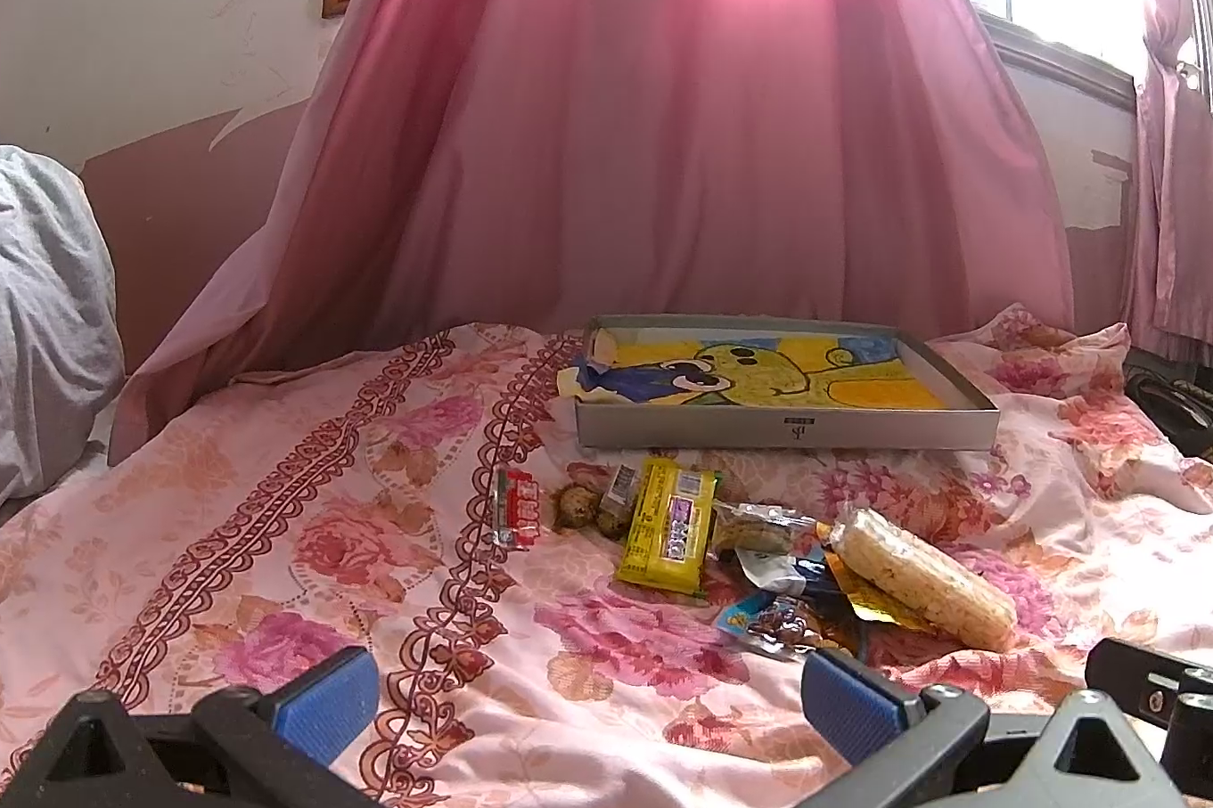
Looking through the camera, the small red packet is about 47.7 cm away.
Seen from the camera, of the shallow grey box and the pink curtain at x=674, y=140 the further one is the pink curtain.
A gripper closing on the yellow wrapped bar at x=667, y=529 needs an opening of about 5.4 cm.
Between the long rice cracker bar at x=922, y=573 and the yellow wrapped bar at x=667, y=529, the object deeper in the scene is the yellow wrapped bar.
